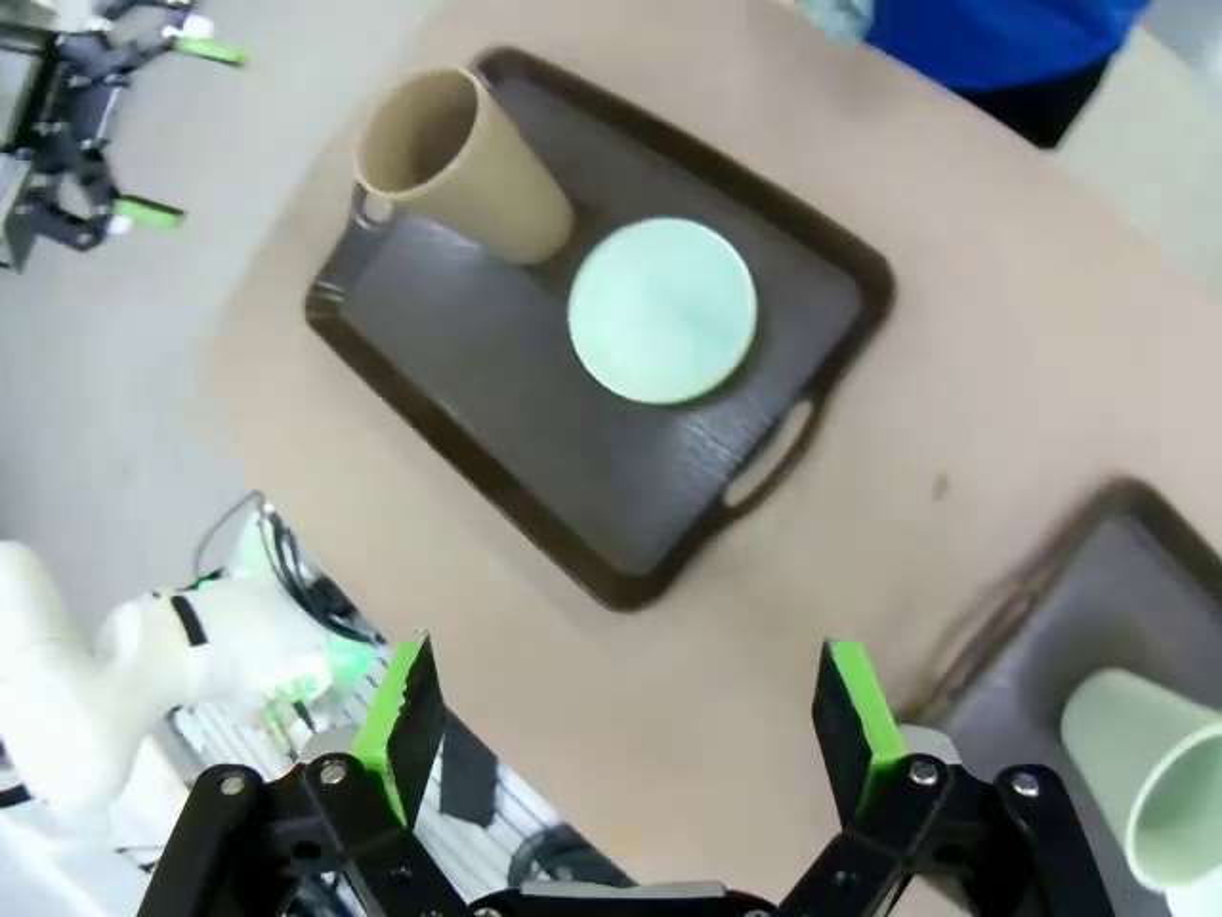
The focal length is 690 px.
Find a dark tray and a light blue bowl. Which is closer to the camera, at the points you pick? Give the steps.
Dark tray: at (613, 482), depth ≈ 46.9 cm
Light blue bowl: at (663, 306), depth ≈ 41.0 cm
Depths: 41.0 < 46.9
Closer to the camera: light blue bowl
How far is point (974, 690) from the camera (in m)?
0.389
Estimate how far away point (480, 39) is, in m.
0.531
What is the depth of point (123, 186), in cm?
206.8
